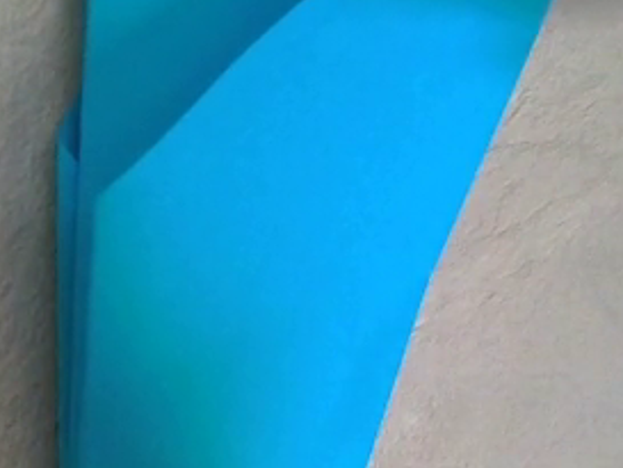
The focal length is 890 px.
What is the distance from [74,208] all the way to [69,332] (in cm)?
1.0

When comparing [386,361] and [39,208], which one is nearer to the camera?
[39,208]

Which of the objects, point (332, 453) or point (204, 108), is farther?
point (332, 453)

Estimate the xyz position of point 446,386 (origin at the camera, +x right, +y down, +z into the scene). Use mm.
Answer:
(19, 22, 128)

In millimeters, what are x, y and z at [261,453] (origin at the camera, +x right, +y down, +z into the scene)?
(-5, 22, 89)

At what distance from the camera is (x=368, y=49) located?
0.09 m

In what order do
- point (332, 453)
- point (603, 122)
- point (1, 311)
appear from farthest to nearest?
point (603, 122)
point (332, 453)
point (1, 311)

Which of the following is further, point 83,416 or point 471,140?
point 471,140

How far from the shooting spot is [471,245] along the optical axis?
0.420 feet

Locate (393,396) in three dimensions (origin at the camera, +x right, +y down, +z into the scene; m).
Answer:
(0.011, 0.021, 0.117)

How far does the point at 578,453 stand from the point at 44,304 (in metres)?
0.13

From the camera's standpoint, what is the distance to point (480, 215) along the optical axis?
0.425 feet

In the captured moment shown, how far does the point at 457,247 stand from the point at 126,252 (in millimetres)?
63

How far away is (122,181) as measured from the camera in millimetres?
71

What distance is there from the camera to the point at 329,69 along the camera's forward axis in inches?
3.44

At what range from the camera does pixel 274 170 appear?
0.275 feet

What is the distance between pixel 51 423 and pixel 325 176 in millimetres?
36

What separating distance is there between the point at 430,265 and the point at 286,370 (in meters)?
0.03

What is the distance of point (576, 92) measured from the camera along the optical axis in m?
0.15

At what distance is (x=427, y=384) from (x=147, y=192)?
0.06 m

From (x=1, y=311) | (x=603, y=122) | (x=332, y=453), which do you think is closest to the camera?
(x=1, y=311)

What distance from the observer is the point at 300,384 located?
0.09 metres

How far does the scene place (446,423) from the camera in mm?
129
